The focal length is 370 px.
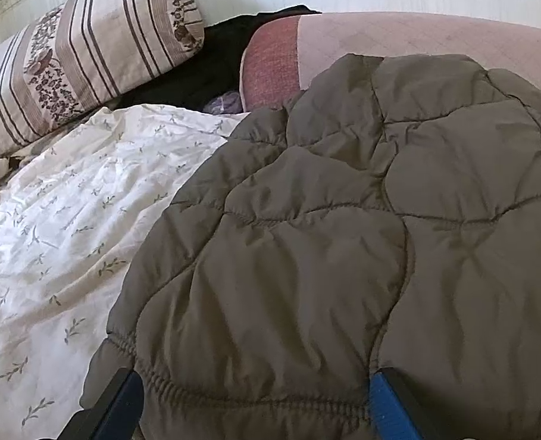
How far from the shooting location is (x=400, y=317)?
0.390ft

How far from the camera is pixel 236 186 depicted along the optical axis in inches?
8.88

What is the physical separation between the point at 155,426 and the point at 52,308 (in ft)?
0.591

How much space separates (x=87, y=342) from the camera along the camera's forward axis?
0.716 feet

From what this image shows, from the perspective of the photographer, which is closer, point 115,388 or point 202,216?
point 115,388

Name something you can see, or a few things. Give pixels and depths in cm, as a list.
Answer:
- olive quilted puffer jacket [409,247]: 14.1 cm
- pink cushion [439,45]: 46.7 cm
- dark garment [225,39]: 62.6 cm
- striped bolster pillow [52,69]: 50.5 cm

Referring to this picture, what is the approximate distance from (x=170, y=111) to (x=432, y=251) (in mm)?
521

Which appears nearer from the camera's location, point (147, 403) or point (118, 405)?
point (118, 405)

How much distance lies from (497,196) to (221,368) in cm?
14.1

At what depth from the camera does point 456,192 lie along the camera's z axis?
157 mm

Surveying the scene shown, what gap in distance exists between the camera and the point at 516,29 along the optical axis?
465mm

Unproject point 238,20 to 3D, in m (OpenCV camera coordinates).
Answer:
(-0.061, -0.420, 0.684)

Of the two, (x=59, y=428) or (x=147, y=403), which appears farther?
(x=59, y=428)

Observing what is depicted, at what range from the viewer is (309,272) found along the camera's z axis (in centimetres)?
14.5

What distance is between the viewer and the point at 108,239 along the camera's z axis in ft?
1.098

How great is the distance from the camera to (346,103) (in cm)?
24.8

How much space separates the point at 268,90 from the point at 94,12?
34.0 cm

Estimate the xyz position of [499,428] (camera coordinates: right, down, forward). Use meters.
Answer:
(0.073, 0.062, 0.084)
